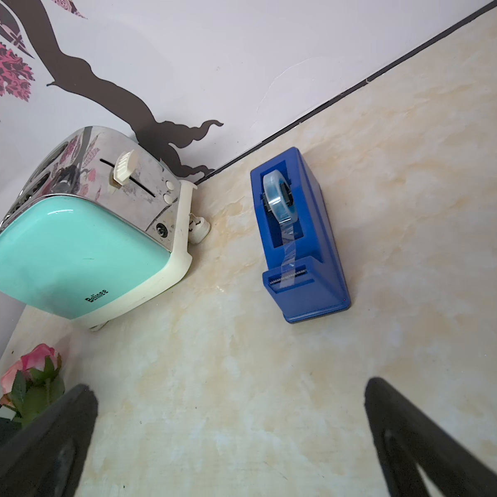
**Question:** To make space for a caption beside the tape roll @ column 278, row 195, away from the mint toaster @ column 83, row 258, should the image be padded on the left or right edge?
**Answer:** right

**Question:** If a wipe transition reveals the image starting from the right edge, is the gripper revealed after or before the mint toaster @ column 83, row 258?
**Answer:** before

